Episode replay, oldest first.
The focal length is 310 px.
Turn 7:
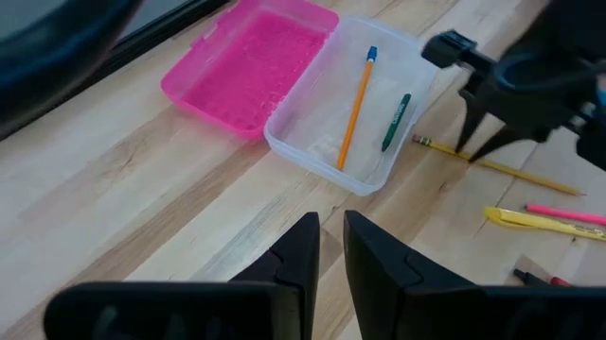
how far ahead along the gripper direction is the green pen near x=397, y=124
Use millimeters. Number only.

257

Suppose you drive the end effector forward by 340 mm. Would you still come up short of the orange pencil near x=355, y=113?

no

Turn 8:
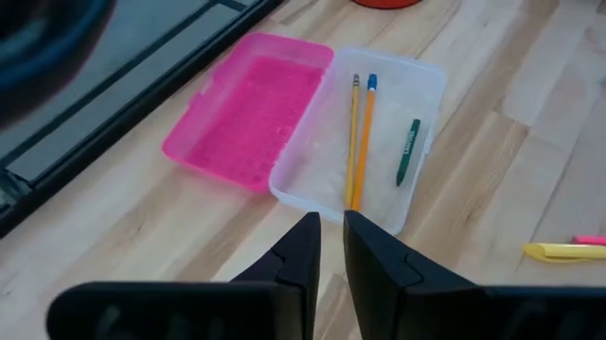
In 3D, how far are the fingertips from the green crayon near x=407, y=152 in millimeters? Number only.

248

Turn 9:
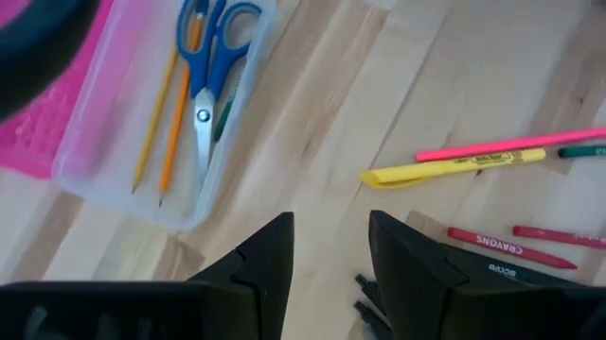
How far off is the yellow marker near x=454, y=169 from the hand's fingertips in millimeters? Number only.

164

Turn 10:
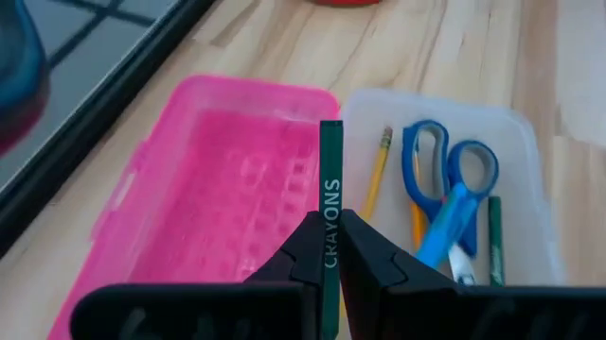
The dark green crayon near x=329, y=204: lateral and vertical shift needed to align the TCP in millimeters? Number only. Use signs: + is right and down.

[-2, -12]

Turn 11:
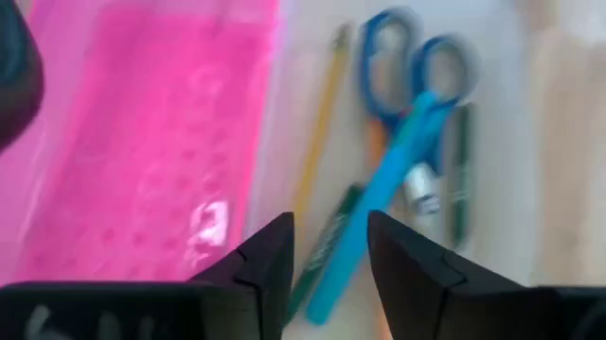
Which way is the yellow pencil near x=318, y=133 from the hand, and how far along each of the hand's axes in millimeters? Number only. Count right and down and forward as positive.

[-3, -15, 81]

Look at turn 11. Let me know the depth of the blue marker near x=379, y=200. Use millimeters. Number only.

155

